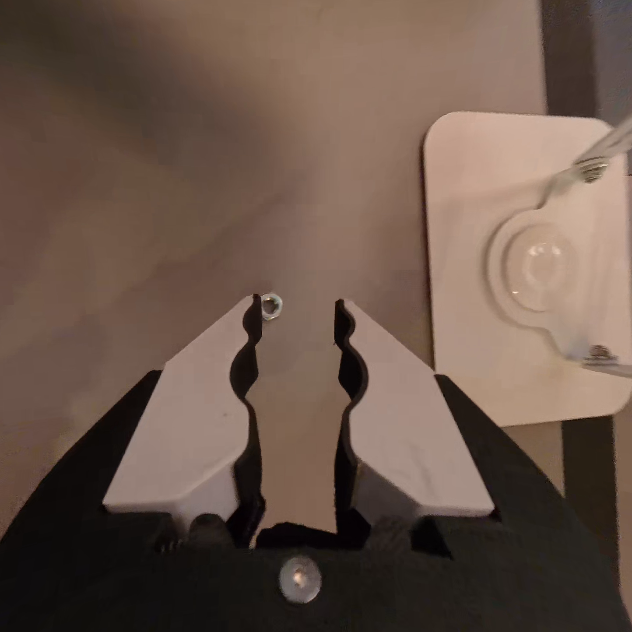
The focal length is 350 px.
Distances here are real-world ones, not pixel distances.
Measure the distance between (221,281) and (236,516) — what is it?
0.497 feet

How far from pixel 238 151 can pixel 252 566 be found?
0.239 meters

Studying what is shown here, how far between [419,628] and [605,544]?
34.7 cm

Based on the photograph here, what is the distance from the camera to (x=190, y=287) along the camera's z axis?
0.731 feet

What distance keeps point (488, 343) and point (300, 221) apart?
160 mm

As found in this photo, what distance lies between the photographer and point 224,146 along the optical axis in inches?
9.18

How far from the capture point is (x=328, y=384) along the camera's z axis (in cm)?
23.9

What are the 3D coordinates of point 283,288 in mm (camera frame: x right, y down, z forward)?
(-22, -18, 236)

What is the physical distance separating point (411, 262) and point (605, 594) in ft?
0.725

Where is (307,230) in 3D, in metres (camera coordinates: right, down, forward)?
(-0.007, -0.058, 0.242)

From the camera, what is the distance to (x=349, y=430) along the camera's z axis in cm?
7.7

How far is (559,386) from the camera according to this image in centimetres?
27.2

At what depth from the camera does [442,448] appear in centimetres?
7.4

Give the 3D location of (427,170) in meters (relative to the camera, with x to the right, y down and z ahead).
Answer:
(0.078, -0.102, 0.259)

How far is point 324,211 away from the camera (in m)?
0.245

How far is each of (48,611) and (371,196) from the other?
254mm

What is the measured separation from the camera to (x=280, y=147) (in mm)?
241

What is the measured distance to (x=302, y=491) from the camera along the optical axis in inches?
9.06
